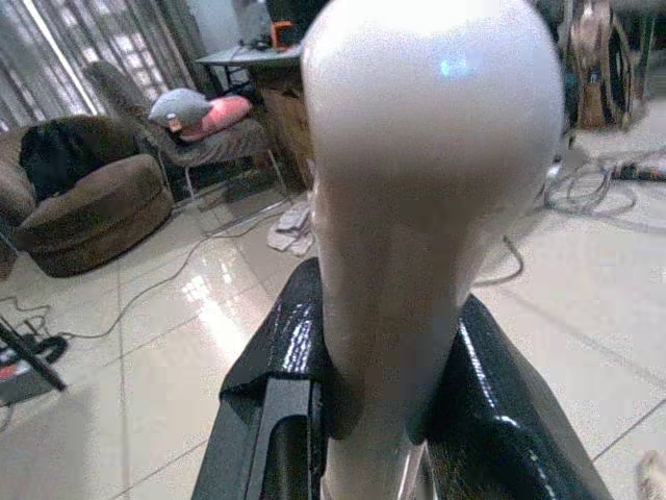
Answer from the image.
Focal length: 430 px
how far is it the point at (634,397) to the pale broom handle at pixel (427,156)
Use cm. Roughly is fine.
=> 97cm
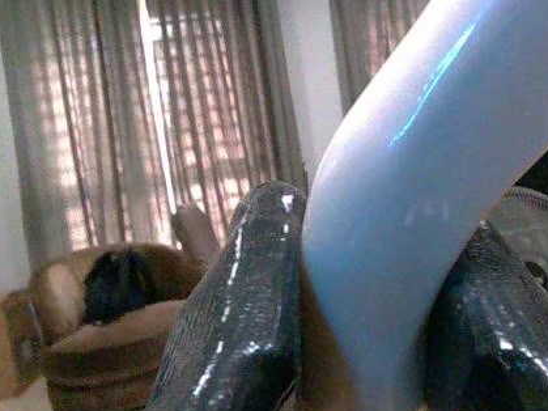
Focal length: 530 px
how far is it the point at (471,109) to the point at (444,344)
Use cm. Roughly is fine.
=> 3cm
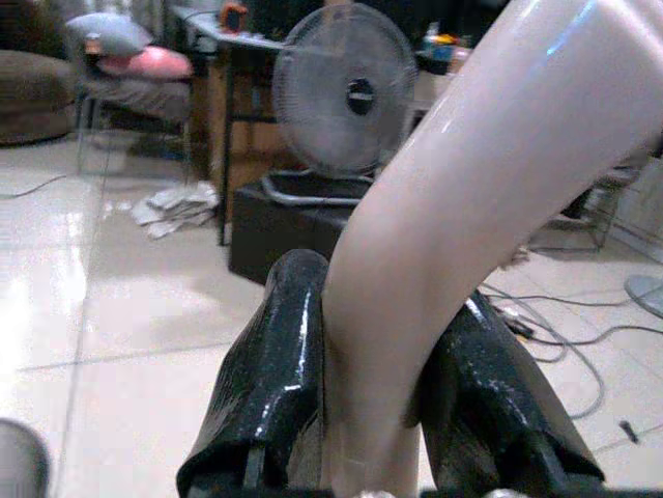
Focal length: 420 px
how far is it the point at (350,113) to the point at (408,299)
Use cm. Roughly is fine.
=> 105cm
